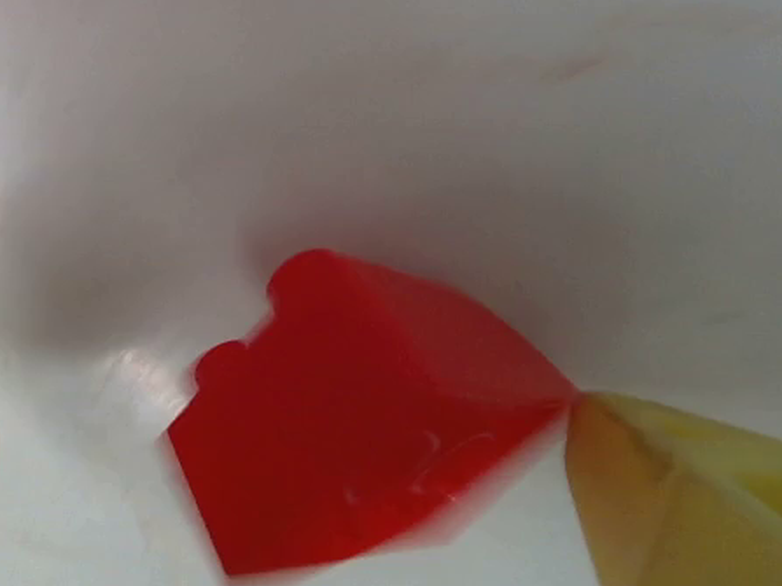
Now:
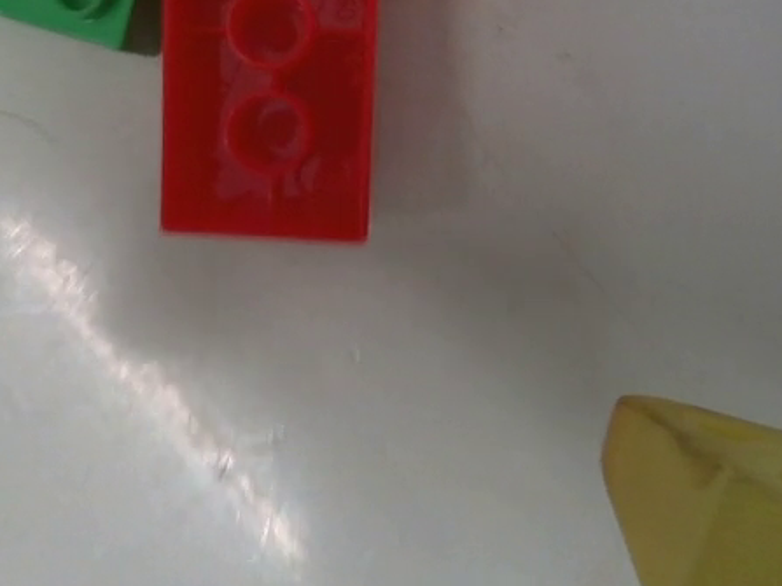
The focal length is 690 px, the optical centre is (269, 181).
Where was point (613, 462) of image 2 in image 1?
on the gripper
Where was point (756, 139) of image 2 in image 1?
[253, 183]
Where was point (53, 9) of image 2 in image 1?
out of view
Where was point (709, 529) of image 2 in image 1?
on the gripper
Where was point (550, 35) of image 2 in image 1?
out of view
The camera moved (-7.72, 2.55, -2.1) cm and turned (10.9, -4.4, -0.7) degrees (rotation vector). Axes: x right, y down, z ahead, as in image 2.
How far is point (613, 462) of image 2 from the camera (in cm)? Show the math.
Match in image 1: it moves with the camera, so can't triangulate
Estimated depth ≈ 9.3 cm
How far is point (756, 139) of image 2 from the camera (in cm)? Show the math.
Match in image 1: (253, 183)
Lens distortion: small
Without the rotation = (253, 183) rotated by (-10.9, 4.4, 0.7) degrees = (306, 316)
Parallax in x = 306 - 756 = -450 px
Pixels from centre = 306 - 269 = 37 px
Depth = (focal length · move right - pixels from centre · move ahead) / parallax = (690 · (-7.72) - 37 · (-2.1)) / (-450) = (-5326.8 - (-77.7)) / (-450) = -5249.1 / (-450) = 11.7 cm
